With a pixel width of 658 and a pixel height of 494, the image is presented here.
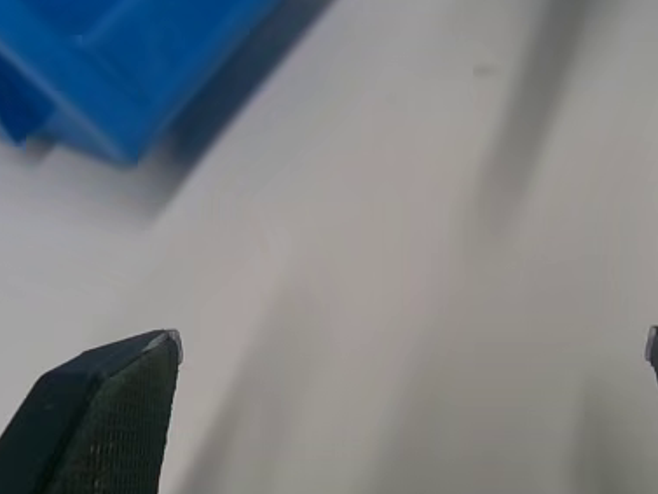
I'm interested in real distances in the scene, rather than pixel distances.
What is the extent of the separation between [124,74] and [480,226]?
9.1cm

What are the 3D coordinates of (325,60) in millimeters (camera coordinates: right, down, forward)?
(-1, -57, 215)

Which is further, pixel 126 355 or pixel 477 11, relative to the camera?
pixel 477 11

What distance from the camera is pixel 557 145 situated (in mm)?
178

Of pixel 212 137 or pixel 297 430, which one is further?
pixel 212 137

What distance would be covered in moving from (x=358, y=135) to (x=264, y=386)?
78mm

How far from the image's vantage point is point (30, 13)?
0.154 m

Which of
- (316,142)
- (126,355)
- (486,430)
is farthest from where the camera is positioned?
(316,142)

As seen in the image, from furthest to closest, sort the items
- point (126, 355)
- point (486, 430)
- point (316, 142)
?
point (316, 142) → point (486, 430) → point (126, 355)

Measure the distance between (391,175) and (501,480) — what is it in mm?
85

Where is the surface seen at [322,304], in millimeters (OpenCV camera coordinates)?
(-1, 14, 163)

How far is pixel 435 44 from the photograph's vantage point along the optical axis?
0.685ft

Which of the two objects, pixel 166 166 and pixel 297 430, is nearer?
pixel 297 430

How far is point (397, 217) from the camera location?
0.572 feet

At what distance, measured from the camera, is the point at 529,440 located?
0.438ft

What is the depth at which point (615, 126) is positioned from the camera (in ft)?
0.584

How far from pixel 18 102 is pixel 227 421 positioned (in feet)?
0.345

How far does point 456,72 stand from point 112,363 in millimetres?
149

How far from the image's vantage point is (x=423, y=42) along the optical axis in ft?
0.691

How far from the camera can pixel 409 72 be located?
0.204 metres

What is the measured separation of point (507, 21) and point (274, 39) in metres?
0.073

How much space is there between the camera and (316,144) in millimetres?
195

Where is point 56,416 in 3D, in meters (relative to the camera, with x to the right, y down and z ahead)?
(-0.028, 0.017, 0.070)
